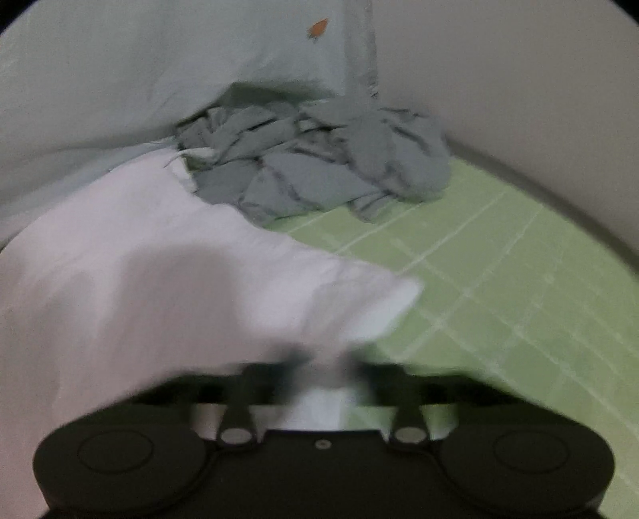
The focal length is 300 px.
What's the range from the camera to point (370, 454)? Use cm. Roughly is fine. About 5 cm.
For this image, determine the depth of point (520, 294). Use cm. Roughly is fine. 19 cm or so.
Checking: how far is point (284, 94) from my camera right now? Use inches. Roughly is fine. Depth: 17 in.
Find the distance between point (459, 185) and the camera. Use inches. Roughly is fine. The depth is 12 in.
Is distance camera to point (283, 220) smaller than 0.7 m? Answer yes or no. Yes.
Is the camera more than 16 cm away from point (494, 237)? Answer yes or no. Yes.
